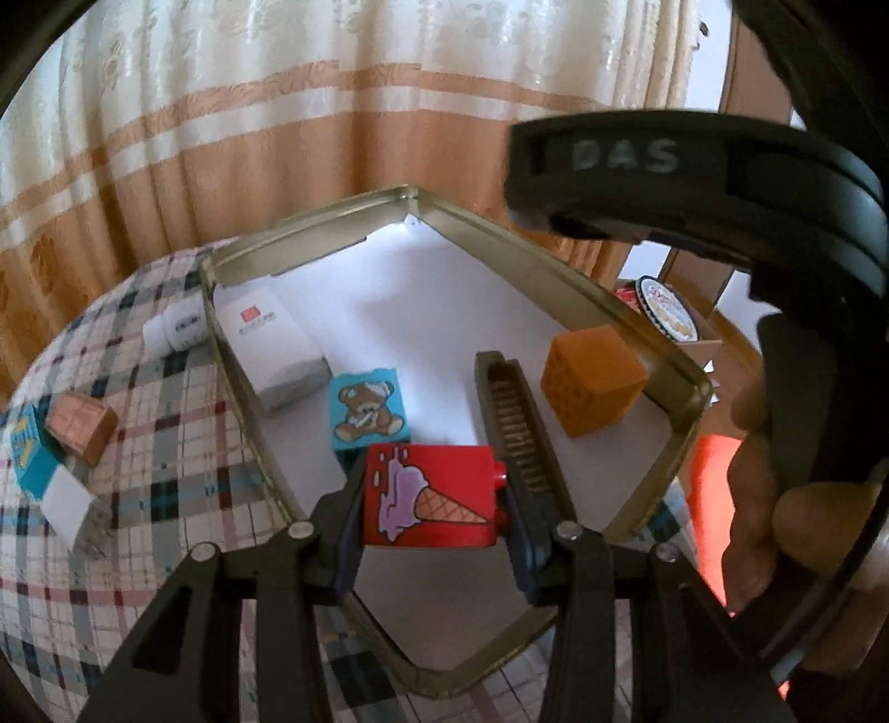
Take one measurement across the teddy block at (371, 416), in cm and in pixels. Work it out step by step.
Real span ≈ 3.1 cm
Opposite edges: (331, 426), (403, 409)
Apparent span = √((403 − 331)² + (426 − 409)²) = 74 px
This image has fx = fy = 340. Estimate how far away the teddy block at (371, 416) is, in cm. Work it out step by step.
Distance from the camera = focal length × real span ÷ apparent span = 340 × 3.1 ÷ 74 = 14.2 cm
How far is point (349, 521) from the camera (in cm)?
8.0
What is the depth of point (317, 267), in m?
0.255
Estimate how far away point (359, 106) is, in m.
0.305
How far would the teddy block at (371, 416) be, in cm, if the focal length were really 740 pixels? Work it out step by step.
Distance from the camera = focal length × real span ÷ apparent span = 740 × 3.1 ÷ 74 = 31.0 cm
